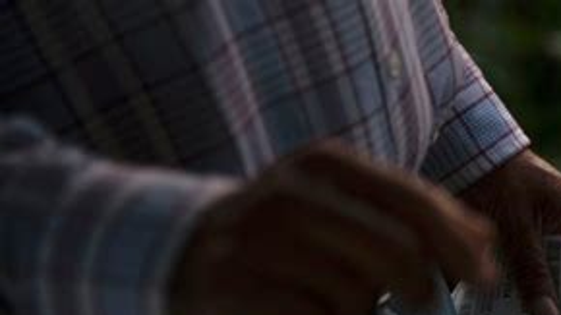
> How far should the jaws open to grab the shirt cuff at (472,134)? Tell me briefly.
roughly 7 centimetres
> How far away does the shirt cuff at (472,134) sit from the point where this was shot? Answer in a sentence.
The camera is 194 centimetres from the shirt cuff at (472,134).
